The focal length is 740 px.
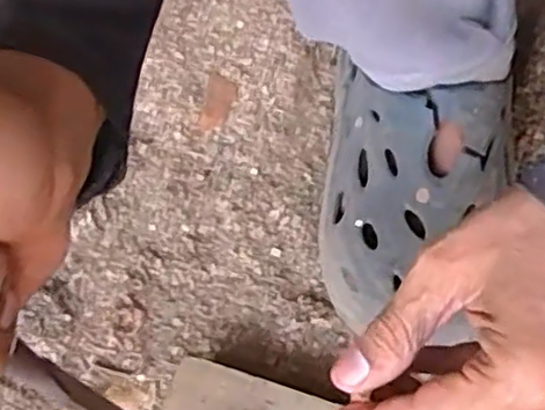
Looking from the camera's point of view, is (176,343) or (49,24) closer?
(49,24)

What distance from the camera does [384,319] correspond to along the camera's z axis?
28.1 cm

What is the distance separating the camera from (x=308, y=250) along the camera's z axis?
47.2 centimetres

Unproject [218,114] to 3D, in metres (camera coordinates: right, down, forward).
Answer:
(-0.037, -0.063, 0.539)

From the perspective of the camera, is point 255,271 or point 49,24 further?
point 255,271

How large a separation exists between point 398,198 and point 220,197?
13.5 cm

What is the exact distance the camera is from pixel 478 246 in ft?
0.878

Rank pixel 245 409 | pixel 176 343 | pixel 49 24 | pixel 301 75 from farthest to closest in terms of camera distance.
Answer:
pixel 301 75, pixel 176 343, pixel 245 409, pixel 49 24

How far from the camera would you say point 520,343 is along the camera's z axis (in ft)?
0.791

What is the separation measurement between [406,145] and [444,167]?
0.084 feet

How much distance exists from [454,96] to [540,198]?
162 millimetres

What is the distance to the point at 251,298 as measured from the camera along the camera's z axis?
459mm

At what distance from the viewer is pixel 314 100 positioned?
1.757 ft

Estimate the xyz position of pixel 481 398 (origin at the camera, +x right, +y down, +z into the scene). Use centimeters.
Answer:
(7.3, 6.7, 24.6)

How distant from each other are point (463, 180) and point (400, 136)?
4.5 centimetres

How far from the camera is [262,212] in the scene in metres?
0.489

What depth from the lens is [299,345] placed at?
435mm

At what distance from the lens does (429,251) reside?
27.5 cm

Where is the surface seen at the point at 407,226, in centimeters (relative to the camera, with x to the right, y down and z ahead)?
(7.7, 1.2, 41.6)

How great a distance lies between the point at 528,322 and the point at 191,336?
25.4 cm

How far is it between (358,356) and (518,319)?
6.8 centimetres

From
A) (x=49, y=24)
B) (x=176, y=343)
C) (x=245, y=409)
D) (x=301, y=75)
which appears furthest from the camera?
(x=301, y=75)

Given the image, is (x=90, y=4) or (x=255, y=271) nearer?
(x=90, y=4)
